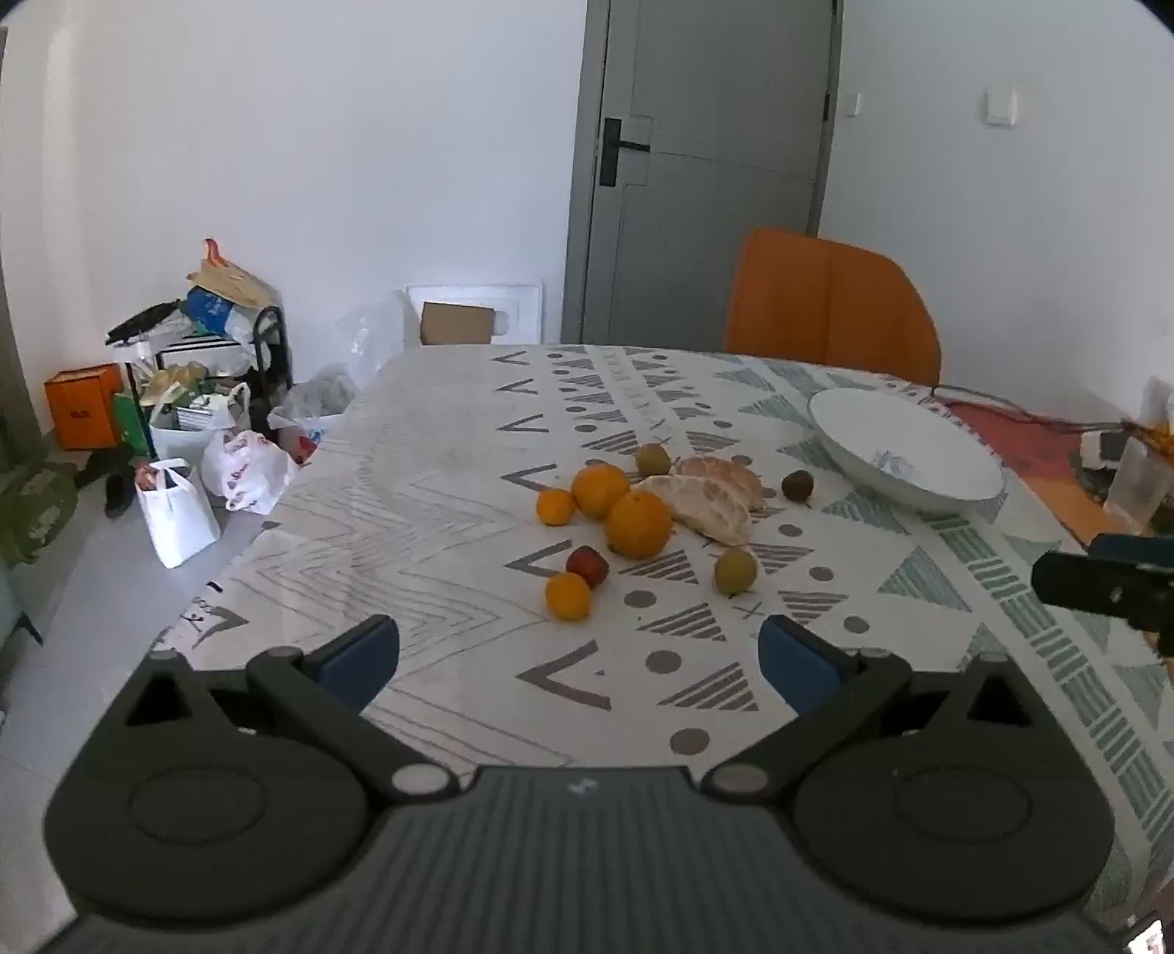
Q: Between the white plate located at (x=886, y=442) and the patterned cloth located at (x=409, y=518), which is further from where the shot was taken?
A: The white plate lies farther out.
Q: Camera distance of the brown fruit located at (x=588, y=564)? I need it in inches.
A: The brown fruit located at (x=588, y=564) sits about 11.8 in away.
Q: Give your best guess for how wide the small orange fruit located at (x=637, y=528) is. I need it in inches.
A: Looks like 1.5 in.
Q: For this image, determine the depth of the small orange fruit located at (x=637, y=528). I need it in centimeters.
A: It's 32.0 cm away.
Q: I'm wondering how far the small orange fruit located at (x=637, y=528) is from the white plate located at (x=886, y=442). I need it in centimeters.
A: About 32.6 cm apart.
